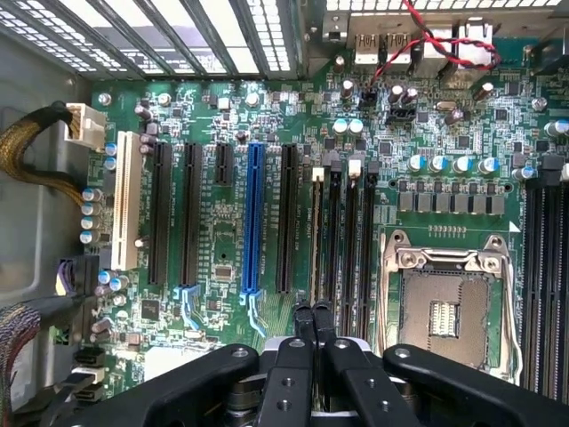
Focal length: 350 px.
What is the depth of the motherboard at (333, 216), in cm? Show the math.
Physical size ≈ 26.9 cm
Edge pixels: (84, 225), (525, 210)
Size in the image = √((525 - 84)² + (225 - 210)²) = 441 px
Distance from the camera = focal length · physical size / size in the image = 350 · 26.9 / 441 = 21.3 cm
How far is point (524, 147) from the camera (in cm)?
20.3
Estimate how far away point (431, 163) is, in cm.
20.2
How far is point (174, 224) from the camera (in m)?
0.224
